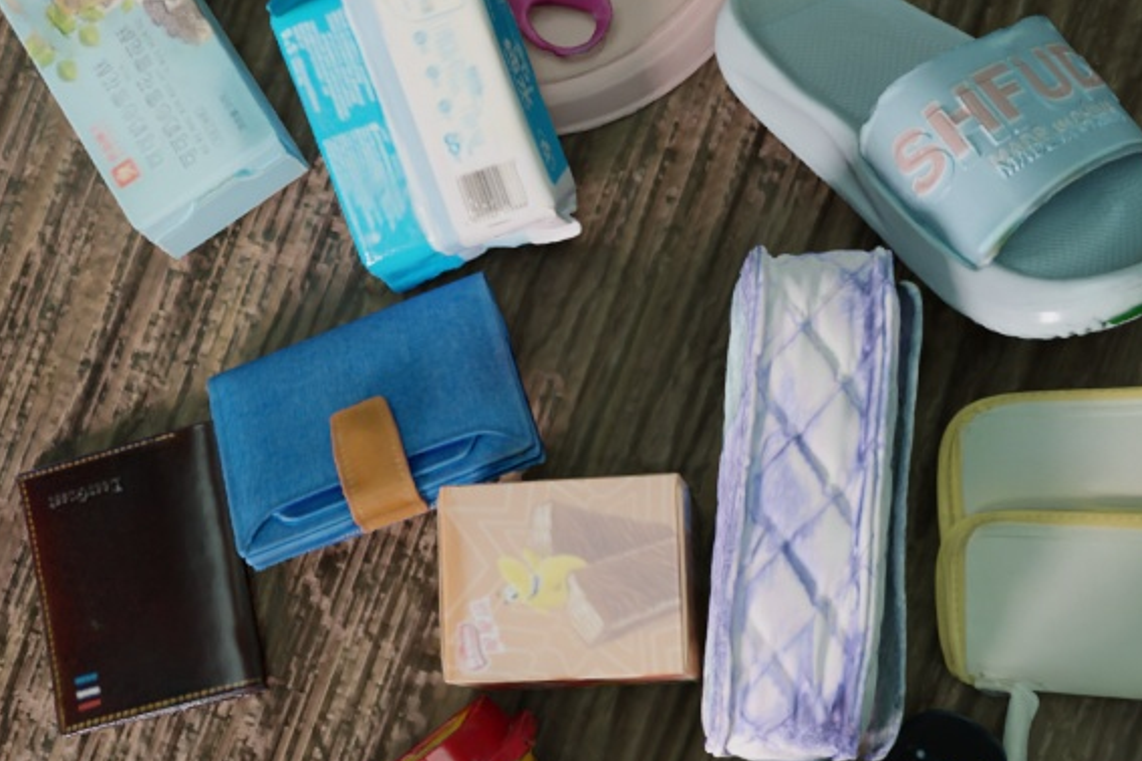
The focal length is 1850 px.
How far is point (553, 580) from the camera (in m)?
0.70
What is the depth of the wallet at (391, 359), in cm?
77.3
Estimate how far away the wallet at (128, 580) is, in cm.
80.5
